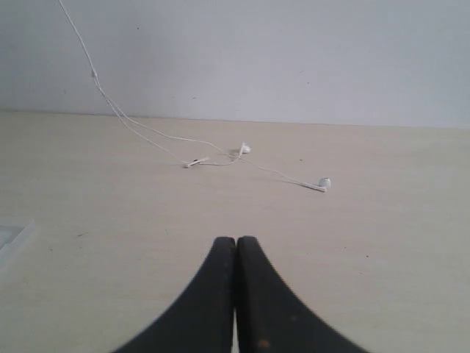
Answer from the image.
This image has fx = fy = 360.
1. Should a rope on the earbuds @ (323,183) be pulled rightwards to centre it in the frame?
No
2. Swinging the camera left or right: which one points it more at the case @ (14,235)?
Left
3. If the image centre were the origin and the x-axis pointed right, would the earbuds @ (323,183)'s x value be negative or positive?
Positive
